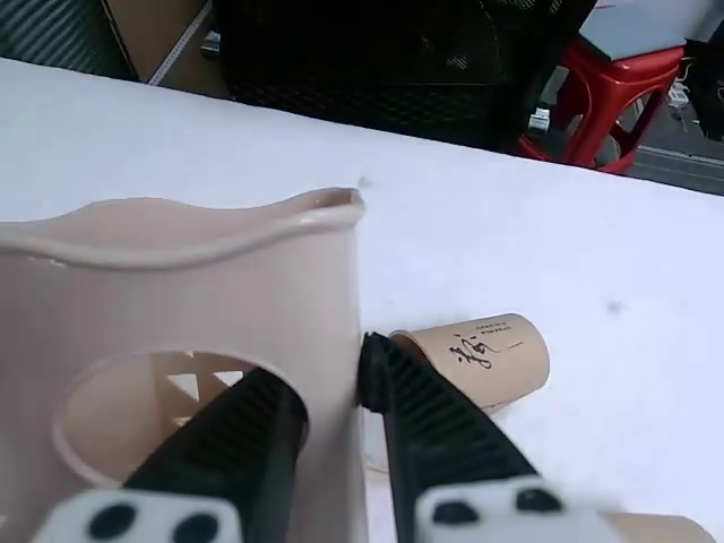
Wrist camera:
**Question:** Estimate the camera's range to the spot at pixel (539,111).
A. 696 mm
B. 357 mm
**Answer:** A.

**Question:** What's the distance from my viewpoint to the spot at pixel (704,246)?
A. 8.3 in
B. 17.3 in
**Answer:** B.

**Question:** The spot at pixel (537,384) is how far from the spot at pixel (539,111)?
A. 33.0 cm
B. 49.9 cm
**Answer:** B.

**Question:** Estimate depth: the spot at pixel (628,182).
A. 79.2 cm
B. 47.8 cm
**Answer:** B.

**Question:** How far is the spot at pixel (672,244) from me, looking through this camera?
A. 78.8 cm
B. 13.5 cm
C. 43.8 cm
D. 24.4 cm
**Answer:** C.

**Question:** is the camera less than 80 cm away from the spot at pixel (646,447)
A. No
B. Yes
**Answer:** B.

